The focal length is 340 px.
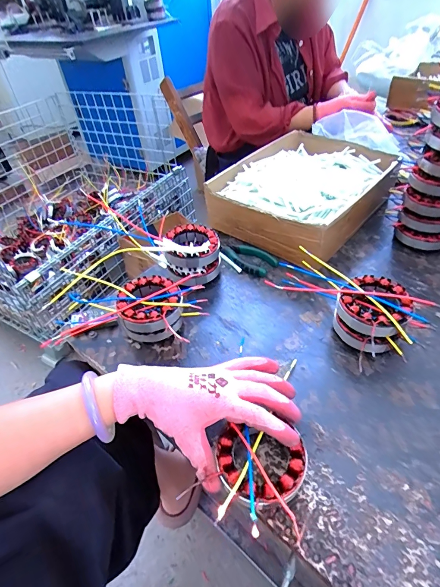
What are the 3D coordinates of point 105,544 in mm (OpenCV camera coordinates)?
(-122, 269, 367)

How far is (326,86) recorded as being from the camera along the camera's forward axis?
100.0 centimetres

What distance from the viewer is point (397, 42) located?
50.79 inches

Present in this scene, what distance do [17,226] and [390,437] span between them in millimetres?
1514

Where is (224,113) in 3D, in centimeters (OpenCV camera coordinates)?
(1.2, -52.5, 100.0)

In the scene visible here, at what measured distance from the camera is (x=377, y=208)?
657 millimetres

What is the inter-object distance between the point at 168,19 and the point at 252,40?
0.95m

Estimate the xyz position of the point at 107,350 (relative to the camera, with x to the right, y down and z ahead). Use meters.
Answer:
(-0.154, 0.078, 0.469)

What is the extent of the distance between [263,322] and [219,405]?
0.19 m

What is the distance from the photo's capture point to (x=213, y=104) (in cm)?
100.1

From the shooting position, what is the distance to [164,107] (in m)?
1.22

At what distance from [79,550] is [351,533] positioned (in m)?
0.26

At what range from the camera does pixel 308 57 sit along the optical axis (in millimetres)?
956

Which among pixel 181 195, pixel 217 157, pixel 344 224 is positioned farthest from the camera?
pixel 181 195

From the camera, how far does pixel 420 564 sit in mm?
285

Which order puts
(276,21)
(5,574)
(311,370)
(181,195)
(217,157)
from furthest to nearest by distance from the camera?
(181,195) → (217,157) → (276,21) → (311,370) → (5,574)

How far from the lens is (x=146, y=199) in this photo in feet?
4.37

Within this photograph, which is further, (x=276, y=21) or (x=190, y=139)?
(x=190, y=139)

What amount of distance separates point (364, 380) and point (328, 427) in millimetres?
78

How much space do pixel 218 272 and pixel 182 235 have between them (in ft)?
0.28

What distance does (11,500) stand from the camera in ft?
1.03

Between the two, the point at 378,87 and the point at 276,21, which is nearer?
the point at 276,21

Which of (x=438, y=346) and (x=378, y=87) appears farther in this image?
(x=378, y=87)
